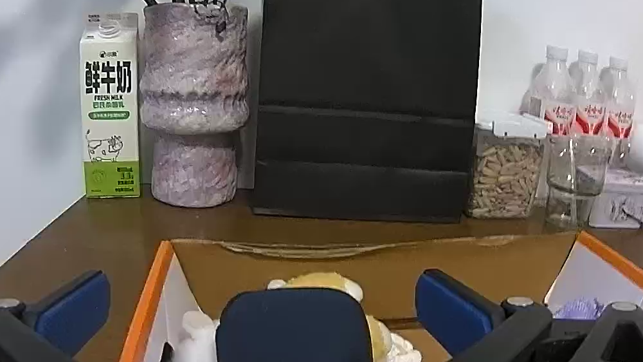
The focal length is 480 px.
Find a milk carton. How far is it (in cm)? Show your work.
Location: (110, 110)
Opposite edges: (108, 14), (111, 197)
Apparent span = √((111 - 108)² + (197 - 14)²) = 183 px
Real span ≈ 23.4 cm
Distance = focal length · real span / apparent span = 480 · 23.4 / 183 = 61.4 cm
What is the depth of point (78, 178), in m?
0.704
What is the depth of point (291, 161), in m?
0.553
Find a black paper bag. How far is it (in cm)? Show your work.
Location: (364, 84)
Opposite edges: (259, 71), (477, 87)
Apparent span = √((477 - 259)² + (87 - 71)²) = 219 px
Real span ≈ 25.2 cm
Distance = focal length · real span / apparent span = 480 · 25.2 / 219 = 55.2 cm
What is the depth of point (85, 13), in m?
0.644
